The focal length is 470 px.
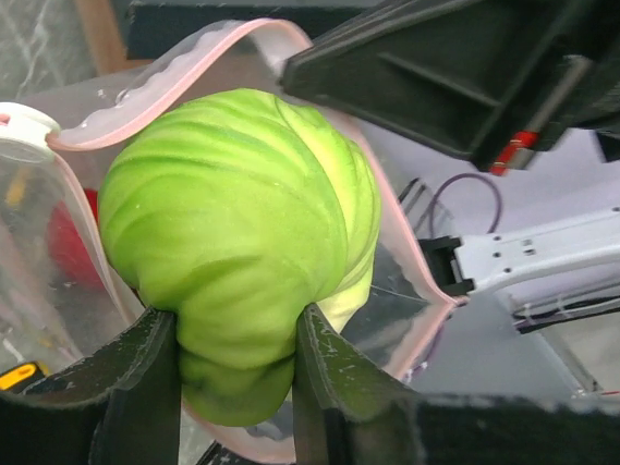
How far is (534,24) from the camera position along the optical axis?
0.17 meters

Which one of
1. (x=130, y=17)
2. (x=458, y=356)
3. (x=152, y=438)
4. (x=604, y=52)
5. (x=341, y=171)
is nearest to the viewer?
(x=152, y=438)

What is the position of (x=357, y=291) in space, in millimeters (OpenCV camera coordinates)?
(16, 20, 158)

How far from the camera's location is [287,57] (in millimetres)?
175

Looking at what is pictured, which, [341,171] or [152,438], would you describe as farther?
[341,171]

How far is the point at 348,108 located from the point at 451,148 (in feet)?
0.15

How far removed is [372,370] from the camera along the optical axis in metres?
0.09

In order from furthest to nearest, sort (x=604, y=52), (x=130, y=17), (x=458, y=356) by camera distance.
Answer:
1. (x=458, y=356)
2. (x=130, y=17)
3. (x=604, y=52)

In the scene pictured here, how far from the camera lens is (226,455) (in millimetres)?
422

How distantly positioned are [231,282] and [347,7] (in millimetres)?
235

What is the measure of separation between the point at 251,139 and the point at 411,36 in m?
0.08

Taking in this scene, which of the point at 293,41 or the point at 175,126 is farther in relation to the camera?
the point at 293,41

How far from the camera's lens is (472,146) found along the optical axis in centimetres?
19.3

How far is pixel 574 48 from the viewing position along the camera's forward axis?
0.17 m

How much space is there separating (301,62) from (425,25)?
45mm

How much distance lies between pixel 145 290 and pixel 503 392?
0.73 metres

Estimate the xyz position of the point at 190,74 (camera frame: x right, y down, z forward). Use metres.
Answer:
(-0.037, -0.049, 0.144)

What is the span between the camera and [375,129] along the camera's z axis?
0.79 meters

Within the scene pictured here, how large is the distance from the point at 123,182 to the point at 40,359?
319 mm

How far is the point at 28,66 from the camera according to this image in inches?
17.92

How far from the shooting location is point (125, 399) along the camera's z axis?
0.07 m

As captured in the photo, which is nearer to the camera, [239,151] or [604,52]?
[239,151]

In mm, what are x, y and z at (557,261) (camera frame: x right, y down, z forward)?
(237, 29, 475)
